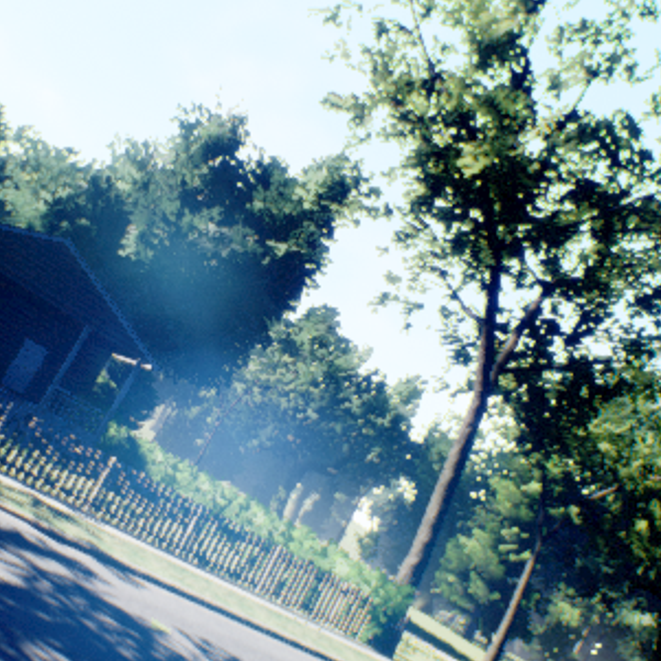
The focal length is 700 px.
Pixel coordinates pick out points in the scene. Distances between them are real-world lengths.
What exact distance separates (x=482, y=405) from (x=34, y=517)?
1663 centimetres

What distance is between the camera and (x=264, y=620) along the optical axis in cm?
1319

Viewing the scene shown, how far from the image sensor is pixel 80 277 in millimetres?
24465

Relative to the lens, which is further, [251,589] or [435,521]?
[435,521]

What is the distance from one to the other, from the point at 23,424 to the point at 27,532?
4.24 m

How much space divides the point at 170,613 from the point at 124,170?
123 feet

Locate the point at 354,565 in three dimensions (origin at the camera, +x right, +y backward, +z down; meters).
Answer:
(0.53, -20.31, 6.68)

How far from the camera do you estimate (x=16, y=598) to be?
21.2 feet

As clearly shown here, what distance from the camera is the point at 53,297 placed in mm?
23925

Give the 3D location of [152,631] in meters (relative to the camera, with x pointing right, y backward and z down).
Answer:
(-2.20, -8.27, 3.68)

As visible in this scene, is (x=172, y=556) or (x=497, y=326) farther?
(x=497, y=326)

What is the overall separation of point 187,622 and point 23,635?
4.53 m

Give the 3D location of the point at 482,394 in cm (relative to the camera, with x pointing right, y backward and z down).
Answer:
(465, -2401, 208)

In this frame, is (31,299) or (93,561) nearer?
(93,561)

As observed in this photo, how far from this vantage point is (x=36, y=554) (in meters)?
8.48

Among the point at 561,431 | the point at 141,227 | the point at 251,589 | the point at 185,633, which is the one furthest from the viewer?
the point at 561,431

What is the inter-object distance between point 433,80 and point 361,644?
56.3ft

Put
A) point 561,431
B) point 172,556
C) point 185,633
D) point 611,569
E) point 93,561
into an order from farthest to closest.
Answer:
point 611,569
point 561,431
point 172,556
point 93,561
point 185,633

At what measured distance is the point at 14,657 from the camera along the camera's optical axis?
16.8 feet

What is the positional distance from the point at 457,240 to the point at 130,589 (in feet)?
71.6

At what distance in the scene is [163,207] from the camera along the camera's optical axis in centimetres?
3797

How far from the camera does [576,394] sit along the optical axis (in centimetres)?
2419

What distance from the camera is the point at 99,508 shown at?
14164 mm
